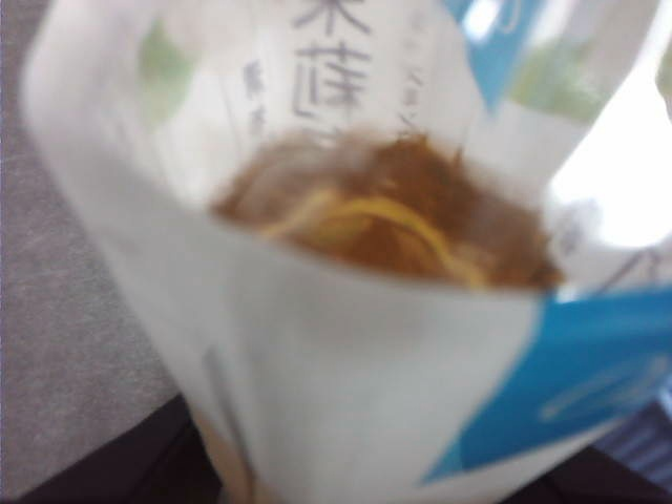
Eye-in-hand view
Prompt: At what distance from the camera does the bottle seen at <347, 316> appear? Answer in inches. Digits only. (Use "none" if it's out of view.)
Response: 7.5

